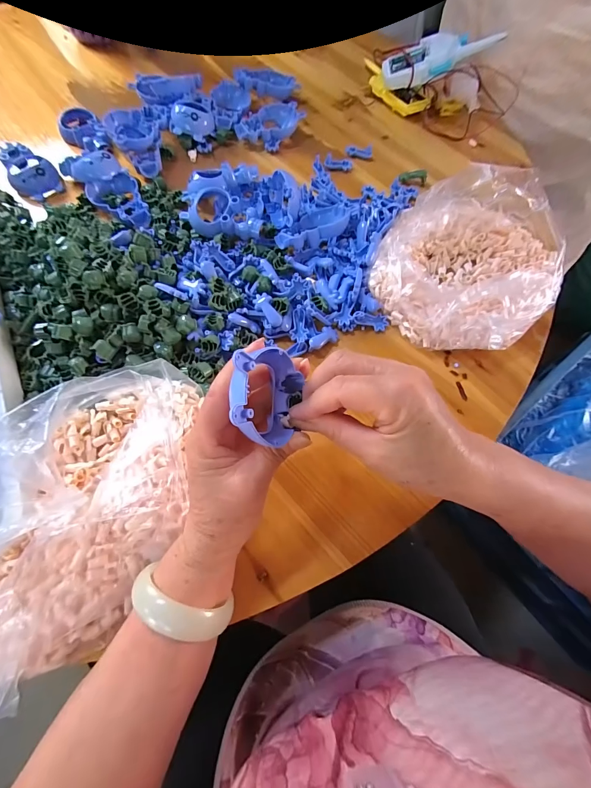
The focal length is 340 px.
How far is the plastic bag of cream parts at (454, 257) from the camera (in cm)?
37.1
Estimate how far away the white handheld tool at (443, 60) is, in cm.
50.4
